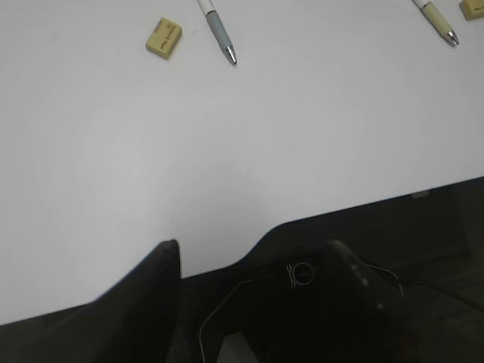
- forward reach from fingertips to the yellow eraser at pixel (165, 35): 26 cm
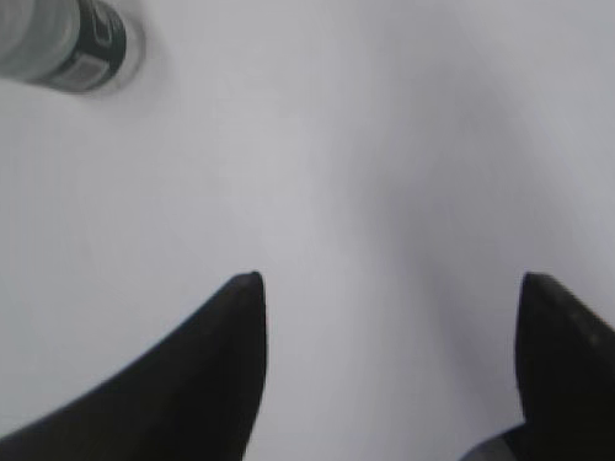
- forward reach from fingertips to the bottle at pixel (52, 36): 18 cm
